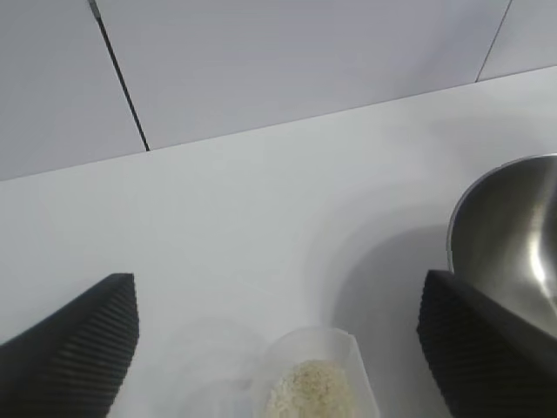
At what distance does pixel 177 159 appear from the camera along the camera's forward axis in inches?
18.33

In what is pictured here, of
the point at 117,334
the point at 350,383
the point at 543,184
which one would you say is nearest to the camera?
the point at 117,334

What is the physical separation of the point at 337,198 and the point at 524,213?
157 mm

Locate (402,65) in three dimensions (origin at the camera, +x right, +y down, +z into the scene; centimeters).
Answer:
(12.2, -14.6, 48.9)

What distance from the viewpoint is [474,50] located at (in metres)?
0.503

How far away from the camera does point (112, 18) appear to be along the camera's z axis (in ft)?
1.169

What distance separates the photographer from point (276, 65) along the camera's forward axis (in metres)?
0.440

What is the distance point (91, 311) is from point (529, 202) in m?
0.329

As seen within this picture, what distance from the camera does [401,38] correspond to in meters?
0.460

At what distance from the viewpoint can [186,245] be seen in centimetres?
39.6

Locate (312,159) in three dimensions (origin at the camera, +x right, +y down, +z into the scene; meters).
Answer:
(0.025, -0.043, 0.463)

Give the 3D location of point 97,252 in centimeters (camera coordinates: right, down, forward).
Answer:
(-16.5, 4.5, 39.1)

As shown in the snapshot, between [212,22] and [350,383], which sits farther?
[212,22]

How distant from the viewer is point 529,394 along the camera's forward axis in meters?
0.076

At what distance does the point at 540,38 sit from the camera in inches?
20.56

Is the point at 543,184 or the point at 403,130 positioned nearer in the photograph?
the point at 543,184

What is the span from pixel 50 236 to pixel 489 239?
0.366 metres

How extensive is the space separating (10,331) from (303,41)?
0.347 metres

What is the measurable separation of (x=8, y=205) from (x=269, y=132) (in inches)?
10.37

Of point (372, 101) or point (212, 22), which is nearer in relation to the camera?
point (212, 22)

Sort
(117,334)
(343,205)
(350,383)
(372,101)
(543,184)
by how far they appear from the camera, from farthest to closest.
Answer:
(372,101), (343,205), (543,184), (350,383), (117,334)

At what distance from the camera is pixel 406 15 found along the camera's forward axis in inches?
17.32

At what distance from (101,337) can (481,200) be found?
0.278 m
